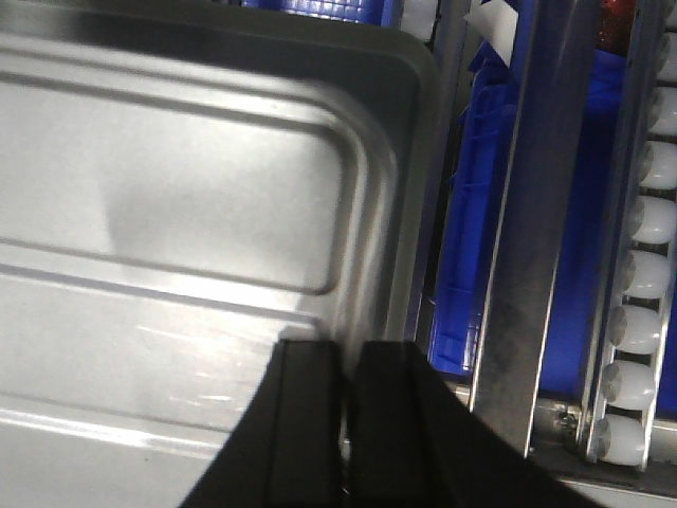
Prompt: For this image, determine the depth of the surface at (x=238, y=310).
Response: 133 millimetres

Prompt: Compute the norm of the vector from the surface at (x=417, y=360) to the surface at (x=238, y=310).
Response: 51 millimetres

Prompt: Guess how far the surface at (x=417, y=360) is from the lens.
Response: 104 millimetres

